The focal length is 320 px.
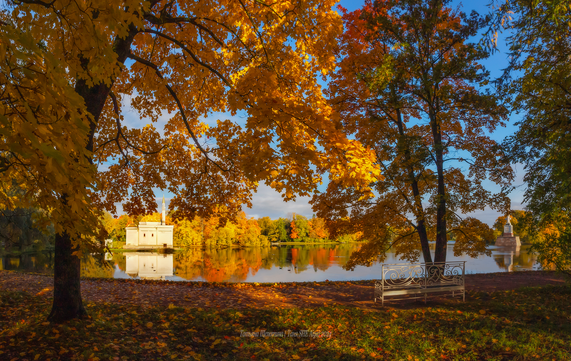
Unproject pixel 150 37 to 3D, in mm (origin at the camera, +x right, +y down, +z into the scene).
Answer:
(-3396, -3621, 8180)

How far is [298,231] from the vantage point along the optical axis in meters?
64.1

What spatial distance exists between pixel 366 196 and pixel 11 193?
19.1m

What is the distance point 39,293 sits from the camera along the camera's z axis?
24.5ft

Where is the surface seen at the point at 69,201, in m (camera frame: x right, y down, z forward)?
(-1.69, 0.17, 2.54)

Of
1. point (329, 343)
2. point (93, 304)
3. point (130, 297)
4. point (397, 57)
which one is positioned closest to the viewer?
point (329, 343)

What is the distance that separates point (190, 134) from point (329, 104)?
11.8 feet

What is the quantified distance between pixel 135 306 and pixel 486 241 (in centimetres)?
1009

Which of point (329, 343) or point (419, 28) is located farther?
point (419, 28)

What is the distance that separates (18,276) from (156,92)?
327 inches

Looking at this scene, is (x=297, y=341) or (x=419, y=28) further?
(x=419, y=28)

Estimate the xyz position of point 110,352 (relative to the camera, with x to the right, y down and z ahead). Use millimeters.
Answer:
(-2157, 2128, 4000)

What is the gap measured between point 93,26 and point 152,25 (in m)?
5.63

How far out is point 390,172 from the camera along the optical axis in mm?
9031

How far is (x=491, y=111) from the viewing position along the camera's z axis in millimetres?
8867

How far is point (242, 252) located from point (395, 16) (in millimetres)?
33436

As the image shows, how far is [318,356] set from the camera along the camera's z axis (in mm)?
4184

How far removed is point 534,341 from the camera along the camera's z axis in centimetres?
455

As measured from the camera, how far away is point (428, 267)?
25.0 feet

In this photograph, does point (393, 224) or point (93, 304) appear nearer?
point (93, 304)

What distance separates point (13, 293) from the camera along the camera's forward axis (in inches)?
277

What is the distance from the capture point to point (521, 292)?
26.7ft

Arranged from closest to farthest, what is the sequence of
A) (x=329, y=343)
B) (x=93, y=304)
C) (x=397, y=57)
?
1. (x=329, y=343)
2. (x=93, y=304)
3. (x=397, y=57)
